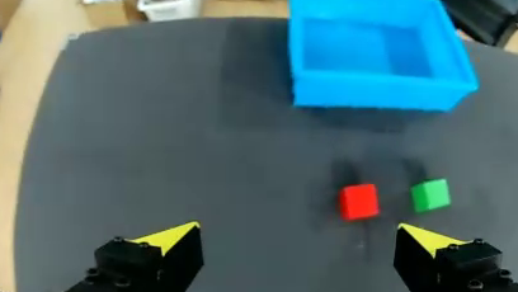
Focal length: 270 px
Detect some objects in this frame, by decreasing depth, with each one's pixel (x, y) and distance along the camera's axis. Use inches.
1. green cube: [432, 194], 10.1 in
2. red cube: [357, 202], 9.8 in

